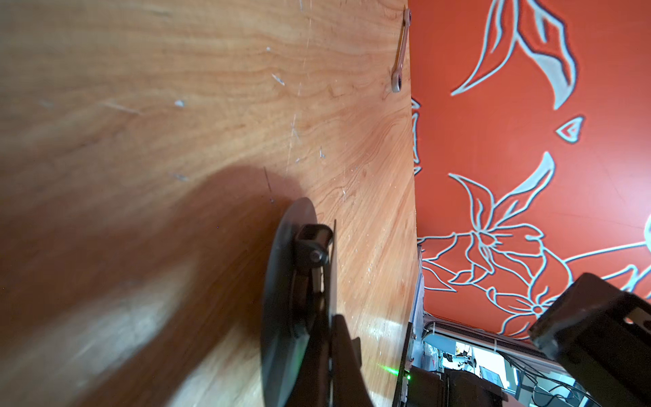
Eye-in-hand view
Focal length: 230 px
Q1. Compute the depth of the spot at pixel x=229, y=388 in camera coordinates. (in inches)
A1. Roughly 3.6 inches.

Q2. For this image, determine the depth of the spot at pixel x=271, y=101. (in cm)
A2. About 10.7 centimetres from the camera.

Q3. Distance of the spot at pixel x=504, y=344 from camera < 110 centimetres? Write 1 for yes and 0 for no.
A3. 1

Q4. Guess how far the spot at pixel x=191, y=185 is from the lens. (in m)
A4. The depth is 0.076 metres.

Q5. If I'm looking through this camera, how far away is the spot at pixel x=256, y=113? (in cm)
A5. 9.9 centimetres.

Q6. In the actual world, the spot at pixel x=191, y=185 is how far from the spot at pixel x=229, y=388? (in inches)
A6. I get 3.1 inches.

